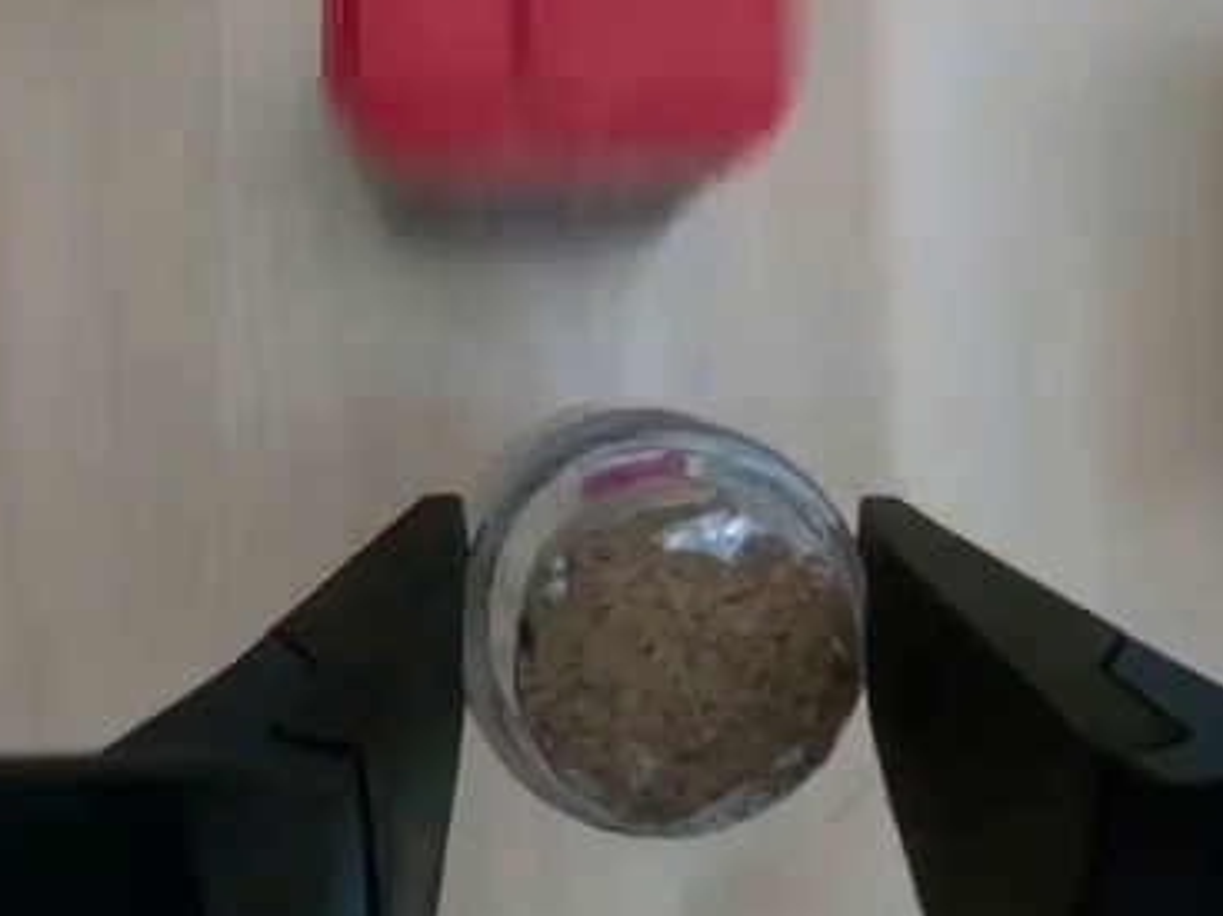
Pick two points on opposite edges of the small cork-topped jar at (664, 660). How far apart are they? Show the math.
Physical span ≈ 3.6 cm
Edges: (664, 414), (664, 834)
Span in the image = 834 − 414 = 420 px
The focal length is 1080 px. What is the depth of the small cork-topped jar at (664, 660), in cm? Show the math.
Depth = focal length × physical span / span in the image = 1080 × 3.6 / 420 = 9.3 cm
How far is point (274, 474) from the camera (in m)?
0.219
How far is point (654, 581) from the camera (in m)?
0.091
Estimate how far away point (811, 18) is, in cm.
23.4
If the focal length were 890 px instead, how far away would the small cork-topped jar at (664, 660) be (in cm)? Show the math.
Depth = focal length × physical span / span in the image = 890 × 3.6 / 420 = 7.6 cm
